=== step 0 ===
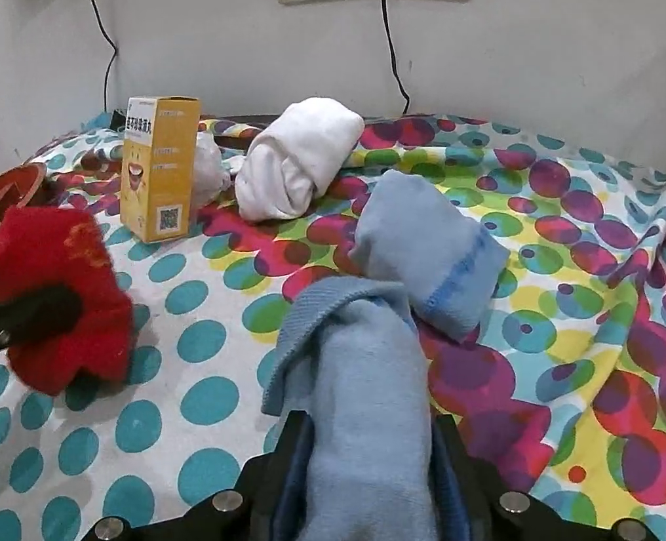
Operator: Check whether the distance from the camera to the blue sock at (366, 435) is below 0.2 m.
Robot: yep
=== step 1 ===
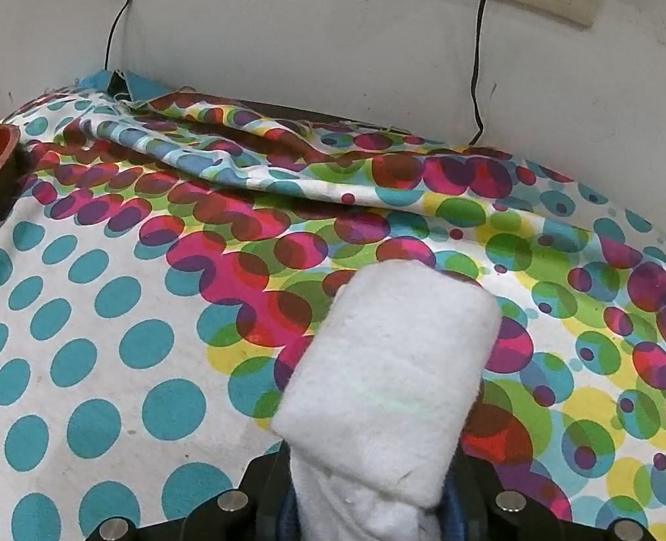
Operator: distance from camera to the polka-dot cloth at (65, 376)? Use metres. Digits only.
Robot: 0.138
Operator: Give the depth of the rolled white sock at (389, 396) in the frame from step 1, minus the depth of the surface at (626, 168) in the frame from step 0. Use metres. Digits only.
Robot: -0.180
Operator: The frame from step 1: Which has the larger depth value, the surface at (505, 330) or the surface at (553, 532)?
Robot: surface at (505, 330)
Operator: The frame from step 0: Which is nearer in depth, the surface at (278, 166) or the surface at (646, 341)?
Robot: surface at (646, 341)
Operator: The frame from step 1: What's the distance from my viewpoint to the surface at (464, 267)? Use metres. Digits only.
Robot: 0.185
